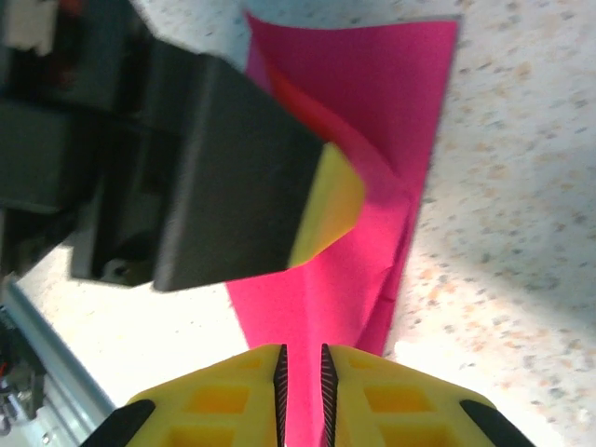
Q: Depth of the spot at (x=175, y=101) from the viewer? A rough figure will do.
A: roughly 0.09 m
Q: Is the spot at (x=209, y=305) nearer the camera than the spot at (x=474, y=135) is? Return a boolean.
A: false
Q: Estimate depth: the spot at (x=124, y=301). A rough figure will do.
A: roughly 0.26 m
